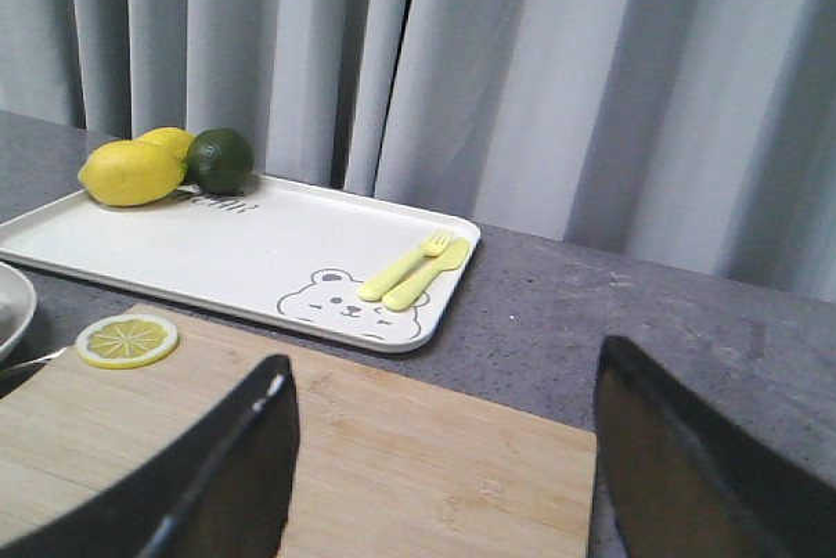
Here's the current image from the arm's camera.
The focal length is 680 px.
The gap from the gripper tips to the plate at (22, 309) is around 0.424 meters.
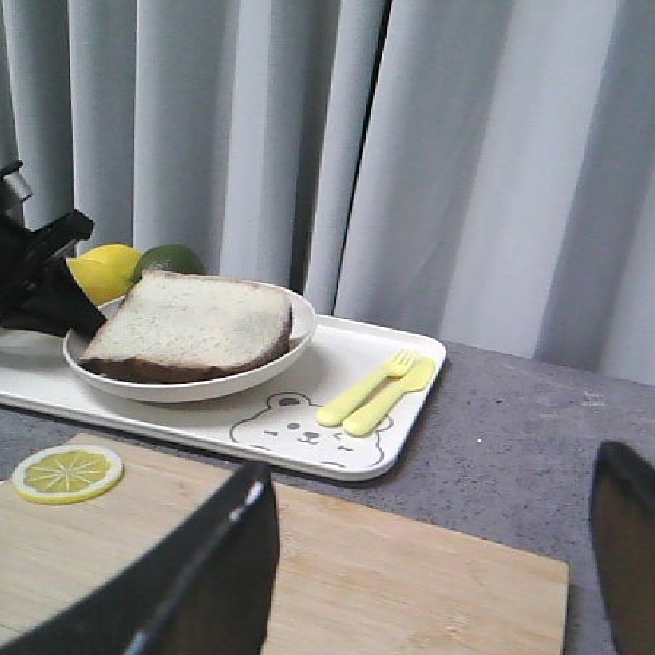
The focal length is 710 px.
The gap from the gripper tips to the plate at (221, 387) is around 0.449 meters.
